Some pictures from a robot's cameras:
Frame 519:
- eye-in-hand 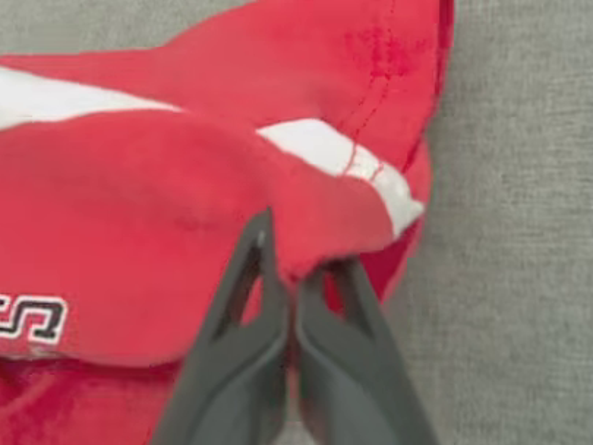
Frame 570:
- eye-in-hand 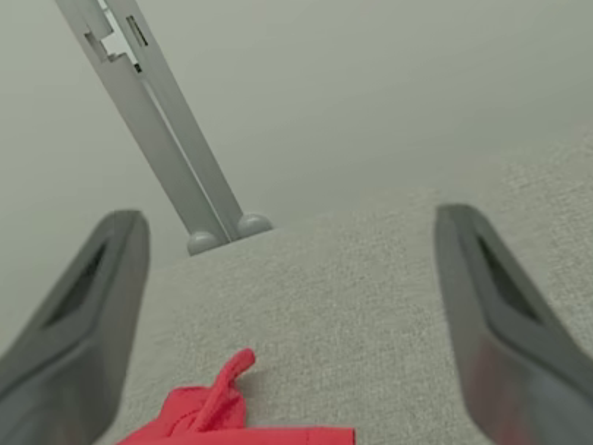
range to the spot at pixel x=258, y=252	492 mm.
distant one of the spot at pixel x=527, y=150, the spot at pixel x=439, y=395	The spot at pixel x=527, y=150.
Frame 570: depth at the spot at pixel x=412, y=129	792 mm.
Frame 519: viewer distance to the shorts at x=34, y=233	188 mm.
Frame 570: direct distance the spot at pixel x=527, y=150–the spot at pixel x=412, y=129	333 mm.
